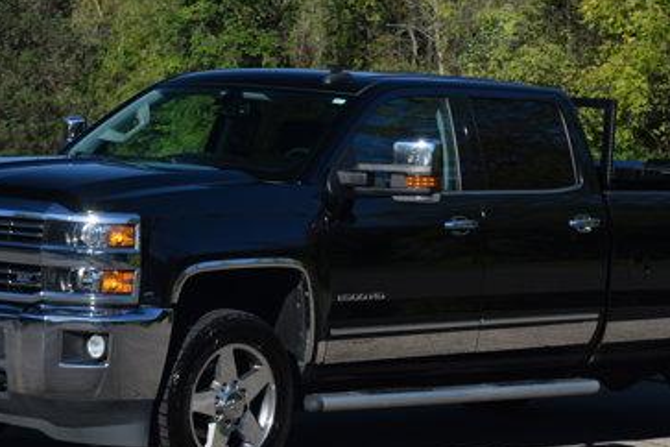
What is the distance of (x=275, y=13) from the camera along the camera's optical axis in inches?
2964

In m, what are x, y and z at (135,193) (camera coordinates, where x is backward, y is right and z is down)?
(-8.51, -0.88, -0.13)

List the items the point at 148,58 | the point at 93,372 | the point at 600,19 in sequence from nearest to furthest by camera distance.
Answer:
the point at 93,372, the point at 600,19, the point at 148,58

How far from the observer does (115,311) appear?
831cm

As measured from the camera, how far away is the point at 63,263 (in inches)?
326

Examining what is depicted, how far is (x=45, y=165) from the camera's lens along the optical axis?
917 centimetres

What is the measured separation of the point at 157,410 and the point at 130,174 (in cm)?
110

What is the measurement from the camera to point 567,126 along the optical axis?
10.4m

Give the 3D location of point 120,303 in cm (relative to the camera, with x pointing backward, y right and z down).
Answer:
(-830, -92, 35)

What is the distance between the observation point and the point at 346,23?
71.3 m

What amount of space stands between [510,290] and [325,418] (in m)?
2.17

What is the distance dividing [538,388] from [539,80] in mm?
29429

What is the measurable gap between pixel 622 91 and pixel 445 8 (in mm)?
28149

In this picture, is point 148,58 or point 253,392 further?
point 148,58

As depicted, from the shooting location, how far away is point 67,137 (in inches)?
418

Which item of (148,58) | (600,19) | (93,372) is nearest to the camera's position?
(93,372)

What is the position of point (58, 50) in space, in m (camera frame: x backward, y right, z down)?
(-63.11, -9.04, -5.63)

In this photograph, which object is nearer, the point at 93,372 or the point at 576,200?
the point at 93,372

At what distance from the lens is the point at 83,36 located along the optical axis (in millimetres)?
65826

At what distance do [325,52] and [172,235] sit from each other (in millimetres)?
62574

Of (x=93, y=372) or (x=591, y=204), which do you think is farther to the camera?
(x=591, y=204)

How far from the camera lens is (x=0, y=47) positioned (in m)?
63.0

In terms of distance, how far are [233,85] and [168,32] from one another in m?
67.5
